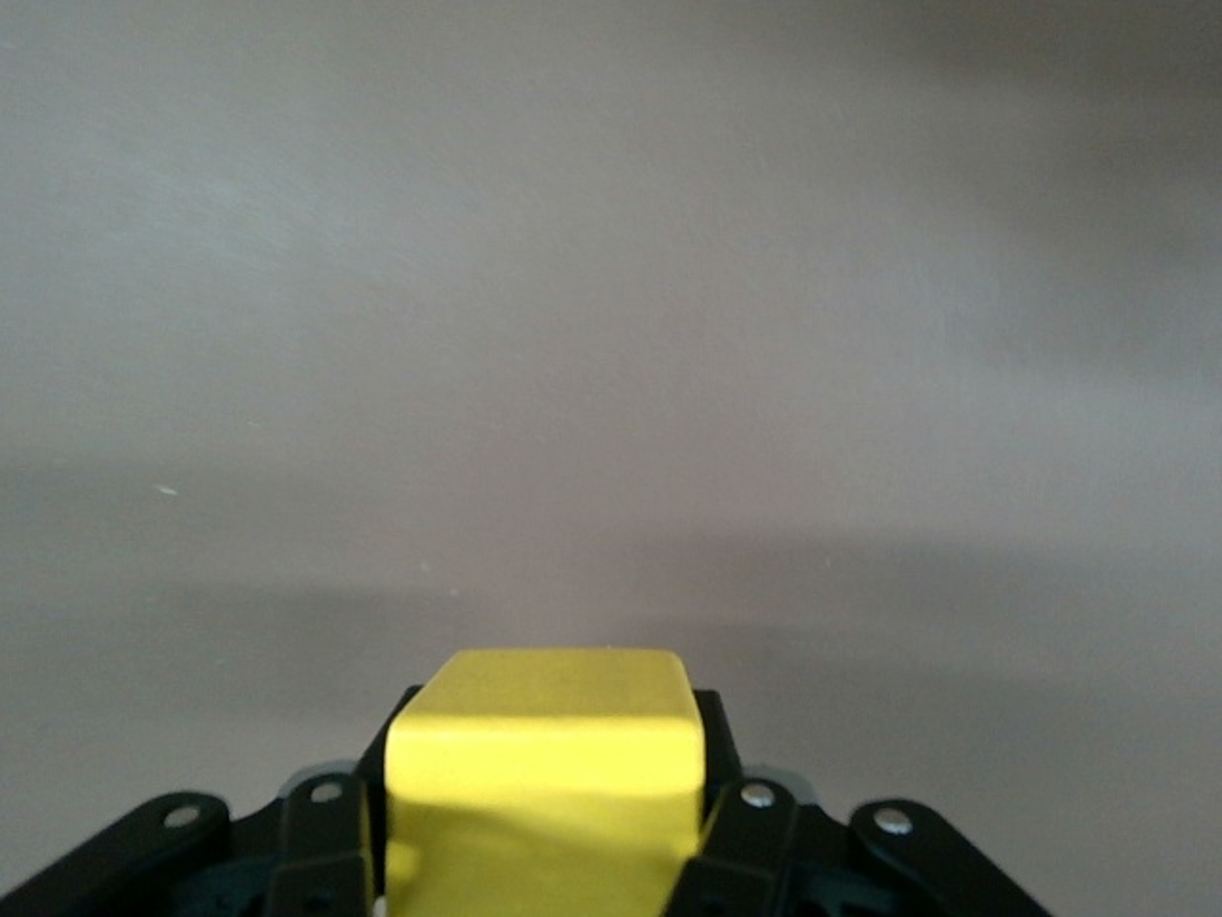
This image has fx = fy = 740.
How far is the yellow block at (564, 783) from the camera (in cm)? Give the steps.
True span ≈ 4.9 cm
Opposite edges: (386, 783), (701, 783)
Apparent span = 701 − 386 = 315 px
Distance from the camera = focal length × true span / apparent span = 740 × 4.9 / 315 = 11.5 cm
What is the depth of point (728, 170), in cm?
26.7
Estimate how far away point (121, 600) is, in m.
0.281
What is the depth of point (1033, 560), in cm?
28.7
